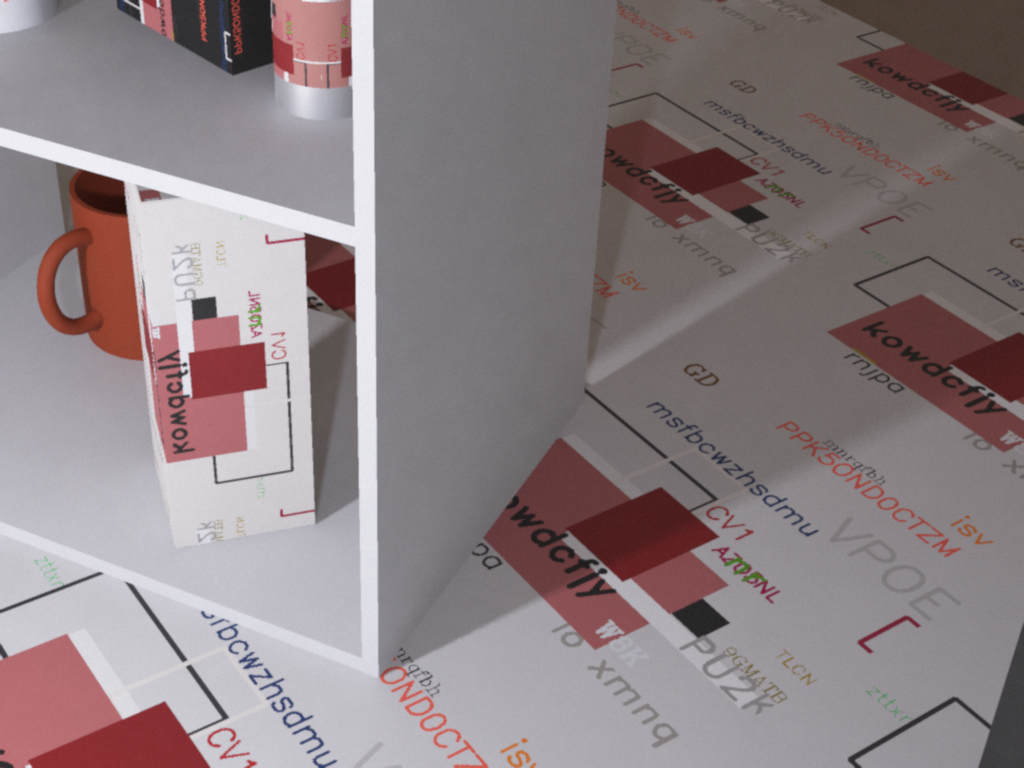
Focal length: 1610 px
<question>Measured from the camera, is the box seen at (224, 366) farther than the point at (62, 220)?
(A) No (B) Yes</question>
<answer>(A)</answer>
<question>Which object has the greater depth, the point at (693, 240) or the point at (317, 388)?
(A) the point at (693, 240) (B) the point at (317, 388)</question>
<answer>(A)</answer>
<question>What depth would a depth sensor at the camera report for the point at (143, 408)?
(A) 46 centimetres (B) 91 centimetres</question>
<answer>(B)</answer>
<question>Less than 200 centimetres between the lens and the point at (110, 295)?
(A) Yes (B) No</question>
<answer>(A)</answer>
